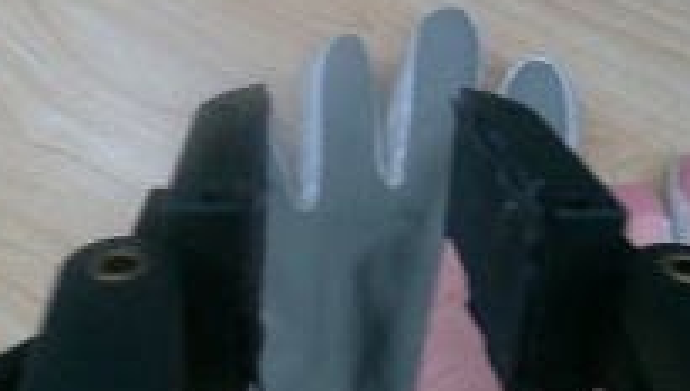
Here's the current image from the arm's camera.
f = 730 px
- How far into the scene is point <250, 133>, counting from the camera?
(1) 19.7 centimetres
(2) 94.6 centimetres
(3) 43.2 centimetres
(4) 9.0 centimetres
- 4
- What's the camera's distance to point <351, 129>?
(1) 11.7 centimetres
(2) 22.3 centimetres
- 2
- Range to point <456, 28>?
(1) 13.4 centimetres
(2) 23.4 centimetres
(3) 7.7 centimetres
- 2
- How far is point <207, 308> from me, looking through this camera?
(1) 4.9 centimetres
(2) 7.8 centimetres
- 2
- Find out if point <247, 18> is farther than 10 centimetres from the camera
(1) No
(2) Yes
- 2
